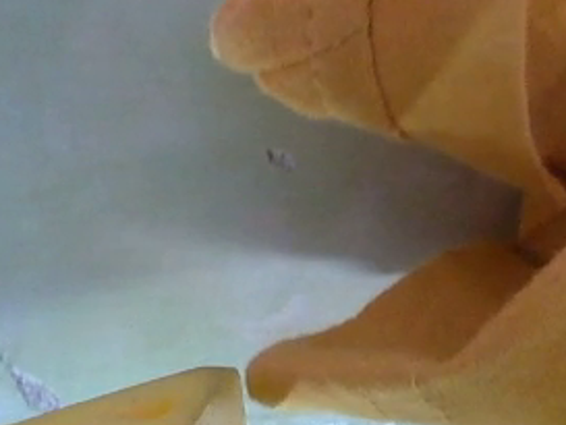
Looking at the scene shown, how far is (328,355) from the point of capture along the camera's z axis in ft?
0.332

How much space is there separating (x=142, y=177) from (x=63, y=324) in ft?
0.073

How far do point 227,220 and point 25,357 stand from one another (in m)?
0.032

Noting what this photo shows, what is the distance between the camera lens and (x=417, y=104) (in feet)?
0.287

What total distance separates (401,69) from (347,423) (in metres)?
0.063

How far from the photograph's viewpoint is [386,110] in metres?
0.090

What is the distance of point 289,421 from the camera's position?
0.125 m

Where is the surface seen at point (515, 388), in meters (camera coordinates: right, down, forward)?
(0.026, 0.020, 0.091)

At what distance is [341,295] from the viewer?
0.122 metres

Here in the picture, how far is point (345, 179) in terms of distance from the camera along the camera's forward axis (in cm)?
11.7

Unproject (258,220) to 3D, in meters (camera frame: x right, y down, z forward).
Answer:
(-0.003, 0.001, 0.117)

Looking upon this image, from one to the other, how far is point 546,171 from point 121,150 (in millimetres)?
56

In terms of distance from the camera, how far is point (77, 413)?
85mm

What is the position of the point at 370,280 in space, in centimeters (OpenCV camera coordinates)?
(1.3, 1.0, 12.2)

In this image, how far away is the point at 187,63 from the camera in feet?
0.362

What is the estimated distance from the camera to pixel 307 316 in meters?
0.122

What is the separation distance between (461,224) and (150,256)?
45 millimetres
